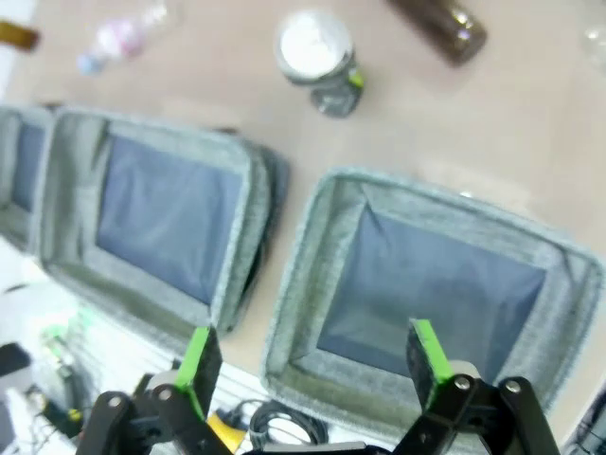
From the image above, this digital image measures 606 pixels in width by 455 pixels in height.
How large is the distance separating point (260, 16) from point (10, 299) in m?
0.742

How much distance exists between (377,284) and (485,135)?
0.191m

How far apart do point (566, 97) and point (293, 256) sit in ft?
1.117

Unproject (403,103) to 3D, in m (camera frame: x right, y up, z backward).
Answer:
(0.104, 0.135, -0.331)

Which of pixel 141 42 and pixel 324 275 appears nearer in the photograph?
pixel 324 275

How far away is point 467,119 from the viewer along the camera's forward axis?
1.032 ft

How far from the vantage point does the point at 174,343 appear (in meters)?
0.333

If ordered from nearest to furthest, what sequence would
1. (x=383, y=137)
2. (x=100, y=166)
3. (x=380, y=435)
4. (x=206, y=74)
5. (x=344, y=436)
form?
(x=380, y=435) → (x=383, y=137) → (x=206, y=74) → (x=100, y=166) → (x=344, y=436)

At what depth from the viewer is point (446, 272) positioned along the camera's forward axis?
32.3cm

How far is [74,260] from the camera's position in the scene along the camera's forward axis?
0.429 meters

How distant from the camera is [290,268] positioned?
281 mm

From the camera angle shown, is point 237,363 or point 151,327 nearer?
point 151,327

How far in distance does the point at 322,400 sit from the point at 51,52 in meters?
0.750

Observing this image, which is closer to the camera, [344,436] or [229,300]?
[229,300]

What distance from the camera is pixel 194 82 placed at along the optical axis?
1.294ft

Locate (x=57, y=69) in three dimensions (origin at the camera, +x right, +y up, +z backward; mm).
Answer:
(-459, 307, -476)

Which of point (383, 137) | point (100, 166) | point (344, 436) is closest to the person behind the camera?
point (383, 137)

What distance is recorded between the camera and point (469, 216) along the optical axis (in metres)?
0.306

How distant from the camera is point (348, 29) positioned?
13.34 inches

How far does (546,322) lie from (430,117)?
0.245 metres

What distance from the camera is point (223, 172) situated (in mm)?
380

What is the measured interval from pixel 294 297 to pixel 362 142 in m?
0.170

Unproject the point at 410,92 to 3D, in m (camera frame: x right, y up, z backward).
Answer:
(0.111, 0.148, -0.328)
